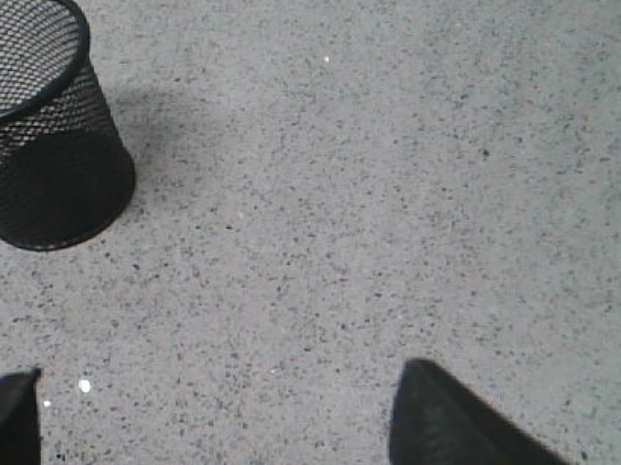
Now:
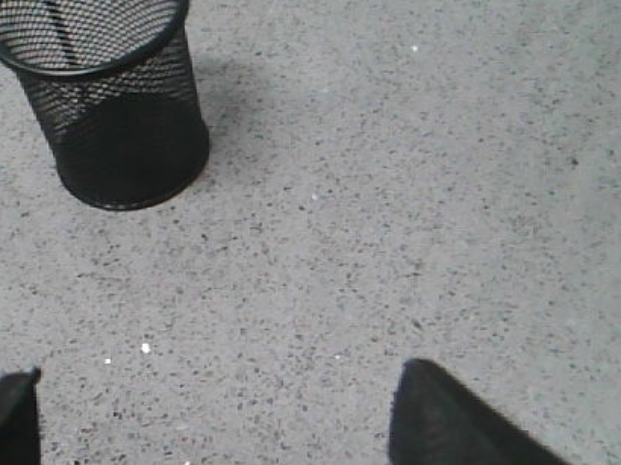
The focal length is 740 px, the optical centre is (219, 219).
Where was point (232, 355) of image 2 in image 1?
[171, 381]
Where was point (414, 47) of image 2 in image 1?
[326, 58]
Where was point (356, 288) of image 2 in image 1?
[287, 300]
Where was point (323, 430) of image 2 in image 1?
[264, 446]
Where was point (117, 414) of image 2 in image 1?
[60, 456]
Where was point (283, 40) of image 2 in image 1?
[201, 63]
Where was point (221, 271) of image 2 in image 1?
[155, 299]
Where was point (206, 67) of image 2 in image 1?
[127, 98]
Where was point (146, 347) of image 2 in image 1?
[85, 385]
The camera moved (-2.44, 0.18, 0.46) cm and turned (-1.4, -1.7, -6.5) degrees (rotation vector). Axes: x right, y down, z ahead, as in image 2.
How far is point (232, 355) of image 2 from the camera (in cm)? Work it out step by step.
In image 1: (171, 381)
Lens distortion: small
Corrected for the turn = (171, 381) rotated by (1.4, 1.7, 6.5) degrees = (176, 357)
Parallax in x = 176 - 232 = -56 px
Pixels from centre = 176 - 219 = -43 px
Depth = (focal length * move right - pixels from centre * move ahead) / parallax = (740 * (-2.44) - (-43) * 0.46) / (-56) = (-1805.6 - (-19.78)) / (-56) = -1785.82 / (-56) = 31.9 cm
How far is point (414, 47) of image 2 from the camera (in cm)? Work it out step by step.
In image 1: (326, 58)
Lens distortion: small
Corrected for the turn = (326, 58) rotated by (1.4, 1.7, 6.5) degrees = (368, 53)
Parallax in x = 368 - 414 = -46 px
Pixels from centre = 368 - 219 = 149 px
Depth = (focal length * move right - pixels from centre * move ahead) / parallax = (740 * (-2.44) - 149 * 0.46) / (-46) = (-1805.6 - 68.54) / (-46) = -1874.14 / (-46) = 40.7 cm
